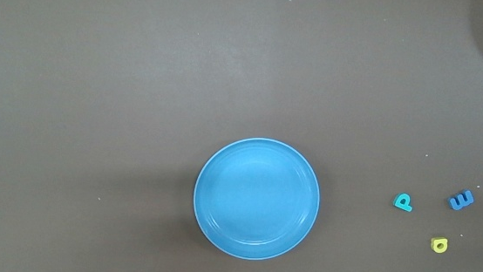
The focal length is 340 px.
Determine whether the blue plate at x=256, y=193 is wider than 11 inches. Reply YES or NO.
NO
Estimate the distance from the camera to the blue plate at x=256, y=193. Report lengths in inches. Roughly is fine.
It's 21 inches away.
